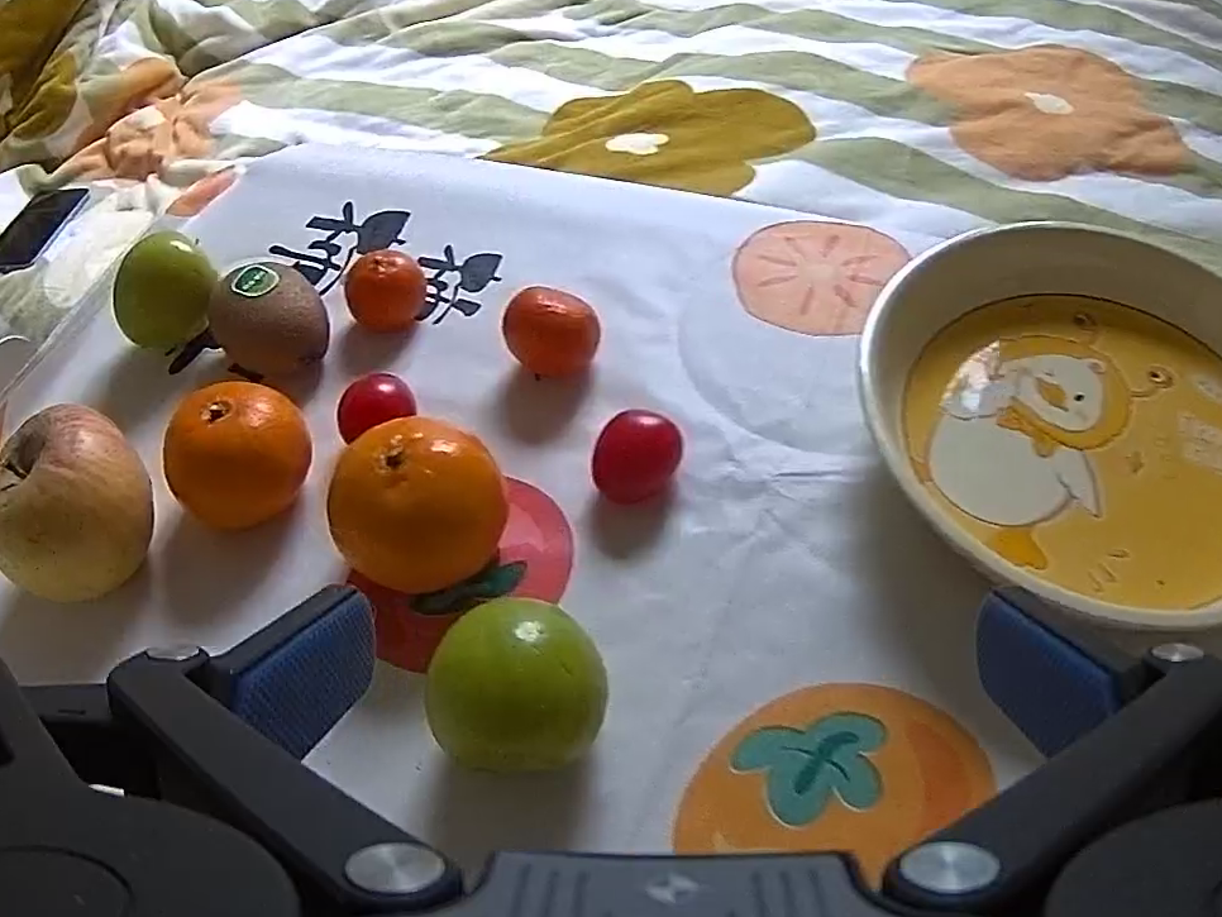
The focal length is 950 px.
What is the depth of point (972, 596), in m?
0.302
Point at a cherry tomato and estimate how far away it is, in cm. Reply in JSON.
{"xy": [638, 453], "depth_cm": 32.6}
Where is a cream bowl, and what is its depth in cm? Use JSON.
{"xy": [1031, 258], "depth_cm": 38.7}
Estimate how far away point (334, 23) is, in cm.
109.6
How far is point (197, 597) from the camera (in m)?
0.311
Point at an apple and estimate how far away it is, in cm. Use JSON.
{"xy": [68, 504], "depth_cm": 27.6}
